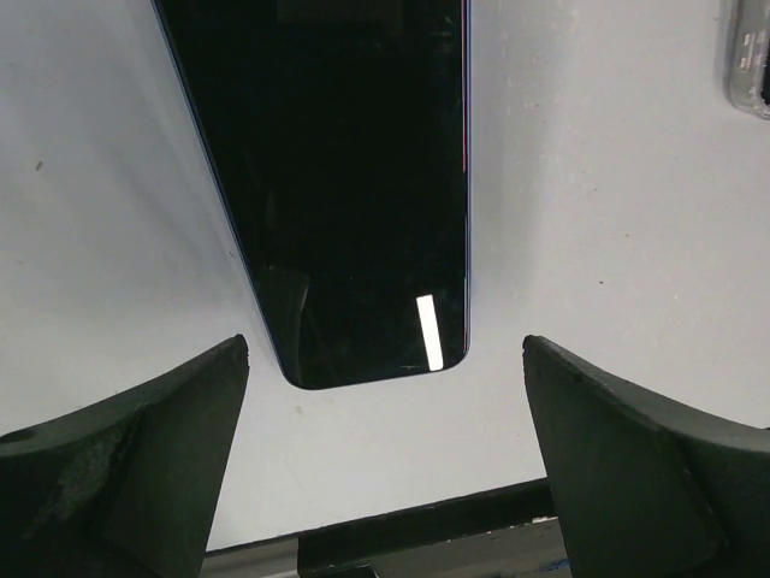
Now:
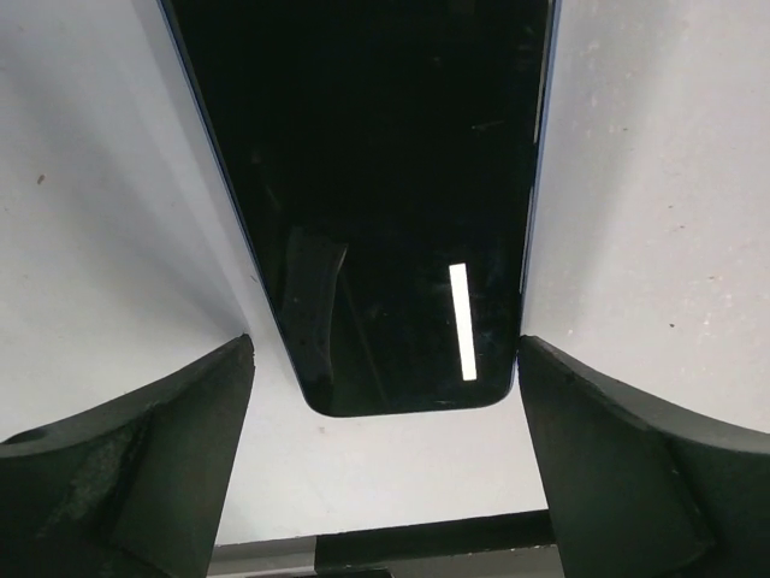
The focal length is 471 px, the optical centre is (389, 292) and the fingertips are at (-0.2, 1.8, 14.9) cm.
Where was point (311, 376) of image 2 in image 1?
[287, 348]
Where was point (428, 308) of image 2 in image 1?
[387, 273]
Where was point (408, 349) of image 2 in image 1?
[373, 313]
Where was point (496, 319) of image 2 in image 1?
[448, 277]
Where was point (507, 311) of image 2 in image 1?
[456, 268]
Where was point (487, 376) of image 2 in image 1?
[446, 336]
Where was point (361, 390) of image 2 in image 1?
[333, 359]
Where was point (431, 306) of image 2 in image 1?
[389, 270]
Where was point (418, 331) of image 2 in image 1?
[380, 295]
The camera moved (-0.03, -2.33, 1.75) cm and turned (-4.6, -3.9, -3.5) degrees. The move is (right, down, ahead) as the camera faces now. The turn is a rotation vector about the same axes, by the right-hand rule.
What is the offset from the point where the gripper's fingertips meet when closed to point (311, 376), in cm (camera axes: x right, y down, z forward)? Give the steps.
In image 1: (287, 348)
Lens distortion: small
Corrected for the turn = (287, 348) rotated by (4.6, 3.9, 3.5) degrees = (319, 304)
Parallax in y = 304 - 376 = -72 px
Pixels from centre = 304 - 292 = 12 px
Depth = (focal length * move down - pixels from centre * move ahead) / parallax = (471 * (-2.33) - 12 * 1.75) / (-72) = (-1097.43 - 21) / (-72) = -1118.43 / (-72) = 15.5 cm
Right of the camera = (x - centre x) * depth / focal length = (311 - 389) * 15.5 / 471 = -2.6 cm
Down from the camera = (y - centre y) * depth / focal length = (376 - 292) * 15.5 / 471 = 2.8 cm
From the fingertips = (right, down, depth) - fingertips = (-2.6, 2.8, 15.5) - (-0.2, 1.8, 14.9) = (-2.4, 1.0, 0.6) cm
Is that point where the fingertips would close? maybe
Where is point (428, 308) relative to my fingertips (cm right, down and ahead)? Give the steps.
In image 1: (387, 273)
Lens distortion: small
Corrected for the turn = (387, 273) rotated by (4.6, 3.9, 3.5) degrees = (422, 236)
Parallax in y = 236 - 308 = -72 px
Pixels from centre = 236 - 292 = -56 px
Depth = (focal length * move down - pixels from centre * move ahead) / parallax = (471 * (-2.33) - (-56) * 1.75) / (-72) = (-1097.43 - (-98)) / (-72) = -999.43 / (-72) = 13.9 cm
Right of the camera = (x - centre x) * depth / focal length = (428 - 389) * 13.9 / 471 = 1.2 cm
Down from the camera = (y - centre y) * depth / focal length = (308 - 292) * 13.9 / 471 = 0.5 cm
From the fingertips = (right, down, depth) - fingertips = (1.2, 0.5, 13.9) - (-0.2, 1.8, 14.9) = (1.4, -1.3, -1.0) cm
Is that point where the fingertips would close? maybe
